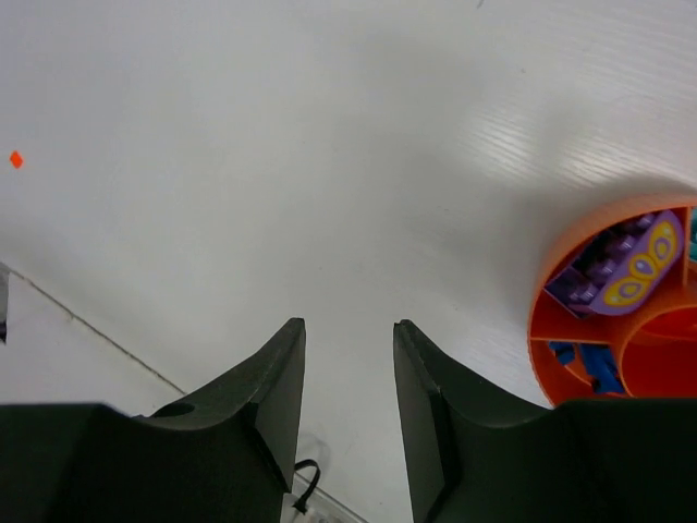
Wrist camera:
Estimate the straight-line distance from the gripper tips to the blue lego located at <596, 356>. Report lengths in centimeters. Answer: around 18.7 cm
